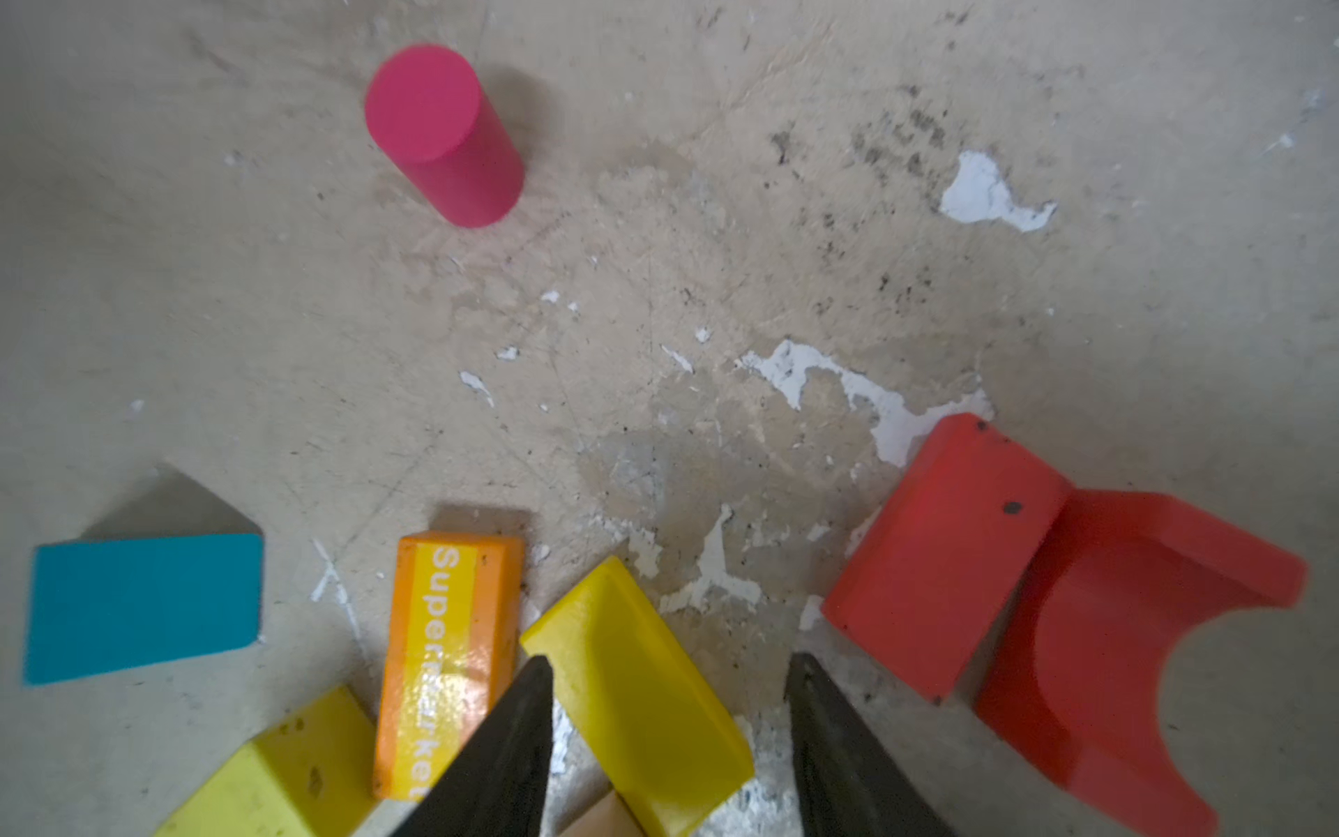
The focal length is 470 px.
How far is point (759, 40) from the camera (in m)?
0.145
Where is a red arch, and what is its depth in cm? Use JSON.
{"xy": [1128, 652], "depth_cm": 11.1}
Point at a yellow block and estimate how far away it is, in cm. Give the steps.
Pixel: (637, 697)
Edge pixels: (585, 742), (694, 665)
Apparent span = √((694 − 585)² + (742 − 665)²) = 133 px
Actual span ≈ 3.1 cm
Depth = focal length × actual span / apparent span = 470 × 3.1 / 133 = 11.0 cm
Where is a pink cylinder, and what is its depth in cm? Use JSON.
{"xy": [441, 135], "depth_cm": 11.4}
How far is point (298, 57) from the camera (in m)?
0.153
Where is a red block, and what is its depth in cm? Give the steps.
Pixel: (942, 552)
Edge pixels: (878, 661), (1013, 442)
Apparent span = √((1013 − 878)² + (661 − 442)²) = 257 px
Actual span ≈ 5.9 cm
Depth = focal length × actual span / apparent span = 470 × 5.9 / 257 = 10.8 cm
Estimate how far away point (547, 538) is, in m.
0.132
